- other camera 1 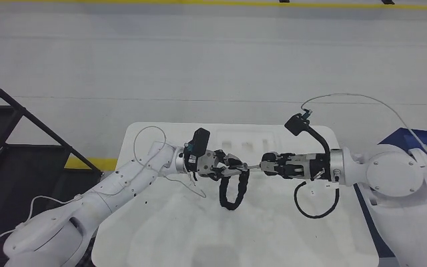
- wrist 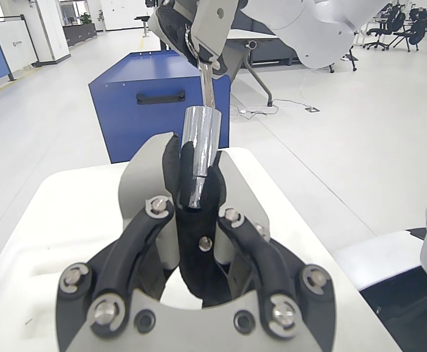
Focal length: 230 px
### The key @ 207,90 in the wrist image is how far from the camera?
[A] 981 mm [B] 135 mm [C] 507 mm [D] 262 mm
[B]

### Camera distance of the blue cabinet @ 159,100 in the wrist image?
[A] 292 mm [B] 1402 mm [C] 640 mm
[C]

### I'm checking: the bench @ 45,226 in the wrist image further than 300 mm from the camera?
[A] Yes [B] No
[A]

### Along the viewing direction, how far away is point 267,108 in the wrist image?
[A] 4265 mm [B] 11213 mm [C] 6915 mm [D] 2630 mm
[D]

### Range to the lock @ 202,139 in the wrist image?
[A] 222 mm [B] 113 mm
[B]

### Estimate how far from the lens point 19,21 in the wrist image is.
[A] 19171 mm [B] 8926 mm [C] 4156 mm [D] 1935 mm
[C]

